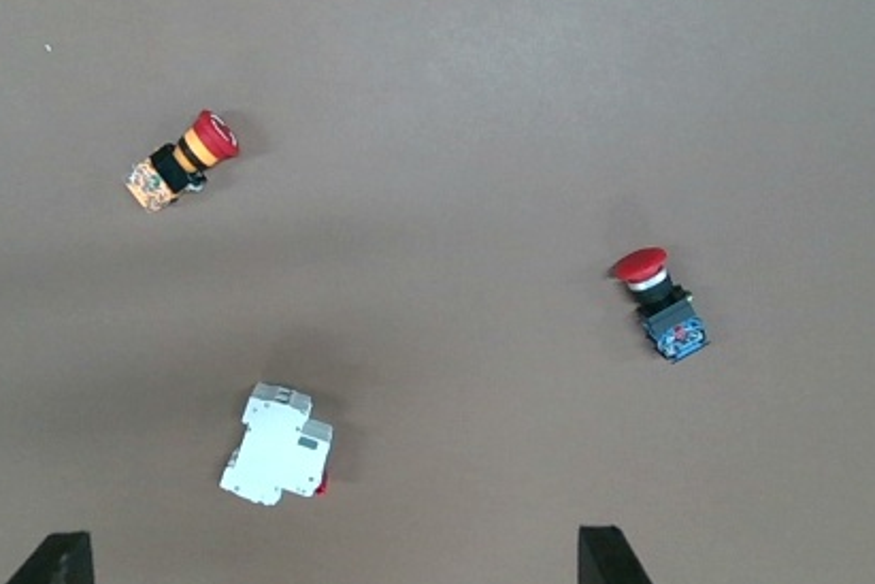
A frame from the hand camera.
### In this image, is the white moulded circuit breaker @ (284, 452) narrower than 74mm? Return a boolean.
True

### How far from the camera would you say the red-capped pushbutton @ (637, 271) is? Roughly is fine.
From the lens, the red-capped pushbutton @ (637, 271) is about 57cm away.

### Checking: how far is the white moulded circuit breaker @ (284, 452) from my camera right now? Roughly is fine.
Seen from the camera, the white moulded circuit breaker @ (284, 452) lies at a depth of 59cm.

